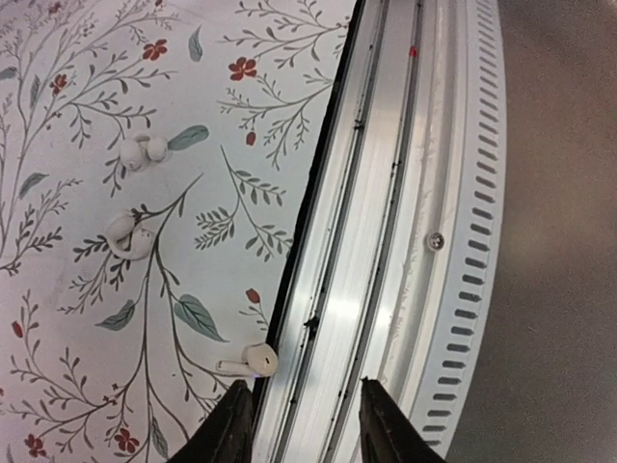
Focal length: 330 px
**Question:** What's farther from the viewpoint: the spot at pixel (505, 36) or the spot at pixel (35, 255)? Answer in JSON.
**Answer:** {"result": "spot at pixel (505, 36)"}

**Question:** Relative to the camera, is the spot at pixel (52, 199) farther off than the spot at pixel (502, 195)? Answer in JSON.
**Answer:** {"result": false}

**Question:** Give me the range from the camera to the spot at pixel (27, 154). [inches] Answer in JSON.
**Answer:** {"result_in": 6.2}

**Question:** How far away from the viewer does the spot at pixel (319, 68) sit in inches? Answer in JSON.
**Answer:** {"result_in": 7.7}

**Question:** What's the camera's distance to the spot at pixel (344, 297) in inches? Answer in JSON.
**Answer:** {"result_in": 6.9}

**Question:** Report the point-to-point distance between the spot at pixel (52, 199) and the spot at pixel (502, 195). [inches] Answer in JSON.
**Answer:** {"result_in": 11.6}

